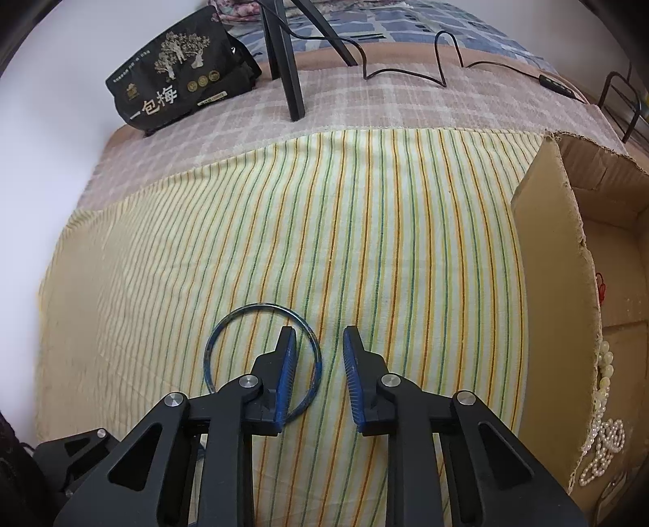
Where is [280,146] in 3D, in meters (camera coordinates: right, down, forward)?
(-0.031, -0.099, 0.182)

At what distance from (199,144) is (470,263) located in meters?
0.277

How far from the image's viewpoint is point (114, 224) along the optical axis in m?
0.220

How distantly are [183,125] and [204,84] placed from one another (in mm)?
67

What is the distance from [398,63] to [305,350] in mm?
324

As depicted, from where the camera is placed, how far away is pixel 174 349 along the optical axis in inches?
5.55

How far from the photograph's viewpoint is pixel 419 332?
112 mm

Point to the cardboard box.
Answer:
[556, 284]

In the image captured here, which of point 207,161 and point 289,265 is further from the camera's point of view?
point 207,161

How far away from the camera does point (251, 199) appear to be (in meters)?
0.170

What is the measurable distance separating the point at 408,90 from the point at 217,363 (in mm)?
281

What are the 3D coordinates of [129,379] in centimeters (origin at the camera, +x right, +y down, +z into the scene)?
(-15.1, 8.7, 14.2)

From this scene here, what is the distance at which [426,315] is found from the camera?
0.114 meters

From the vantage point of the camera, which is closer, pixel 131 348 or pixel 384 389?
pixel 384 389

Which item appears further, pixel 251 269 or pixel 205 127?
pixel 205 127

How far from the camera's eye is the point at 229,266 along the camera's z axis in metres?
0.153

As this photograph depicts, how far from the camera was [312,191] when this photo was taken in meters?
0.158

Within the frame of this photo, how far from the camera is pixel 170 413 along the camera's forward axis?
57 mm
